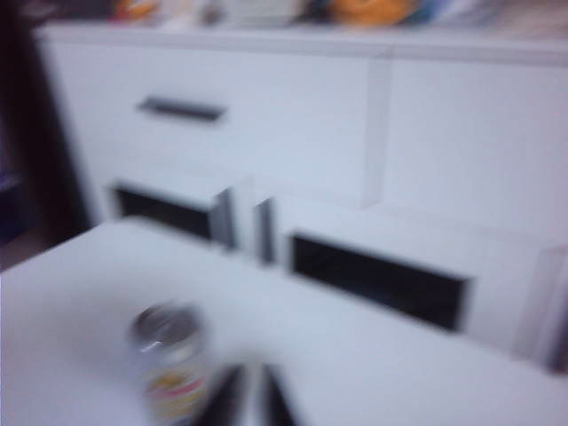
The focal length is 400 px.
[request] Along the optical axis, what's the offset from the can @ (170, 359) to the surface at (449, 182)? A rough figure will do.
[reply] 0.15 meters
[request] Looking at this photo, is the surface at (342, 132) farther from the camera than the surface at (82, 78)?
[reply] No
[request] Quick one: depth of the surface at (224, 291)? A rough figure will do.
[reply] 0.55 meters
